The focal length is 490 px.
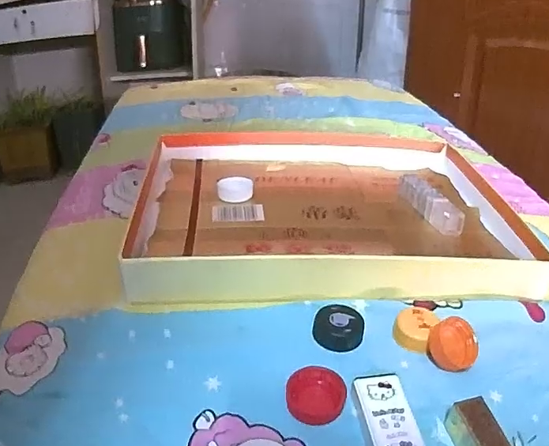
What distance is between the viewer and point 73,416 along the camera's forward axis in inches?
8.55

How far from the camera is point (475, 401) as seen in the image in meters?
0.22

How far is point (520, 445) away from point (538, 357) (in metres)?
0.08

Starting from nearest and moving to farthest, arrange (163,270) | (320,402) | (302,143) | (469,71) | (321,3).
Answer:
(320,402)
(163,270)
(302,143)
(469,71)
(321,3)

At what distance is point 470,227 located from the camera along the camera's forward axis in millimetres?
405

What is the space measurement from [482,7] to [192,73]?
44.78 inches

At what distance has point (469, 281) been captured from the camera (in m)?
0.31

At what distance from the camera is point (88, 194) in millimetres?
445

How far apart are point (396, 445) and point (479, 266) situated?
147 millimetres

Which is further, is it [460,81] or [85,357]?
[460,81]

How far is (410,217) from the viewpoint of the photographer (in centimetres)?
41.2

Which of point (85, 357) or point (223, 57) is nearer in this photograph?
point (85, 357)

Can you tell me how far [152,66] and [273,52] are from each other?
2.001 ft

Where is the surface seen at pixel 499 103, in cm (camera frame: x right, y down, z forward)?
(39.3, -22.6, 78.2)

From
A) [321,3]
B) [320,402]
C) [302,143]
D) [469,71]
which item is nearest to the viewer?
[320,402]

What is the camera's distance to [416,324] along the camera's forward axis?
27.7cm

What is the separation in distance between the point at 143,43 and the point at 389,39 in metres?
0.85

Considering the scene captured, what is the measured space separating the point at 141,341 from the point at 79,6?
5.087 feet

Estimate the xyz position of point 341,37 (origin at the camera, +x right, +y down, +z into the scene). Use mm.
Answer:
(307, -845, 2079)

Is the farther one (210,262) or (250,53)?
(250,53)

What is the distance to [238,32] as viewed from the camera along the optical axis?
79.86 inches

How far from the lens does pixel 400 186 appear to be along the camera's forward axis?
44.9 cm

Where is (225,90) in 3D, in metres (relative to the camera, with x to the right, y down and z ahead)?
(-0.077, -0.222, 0.788)
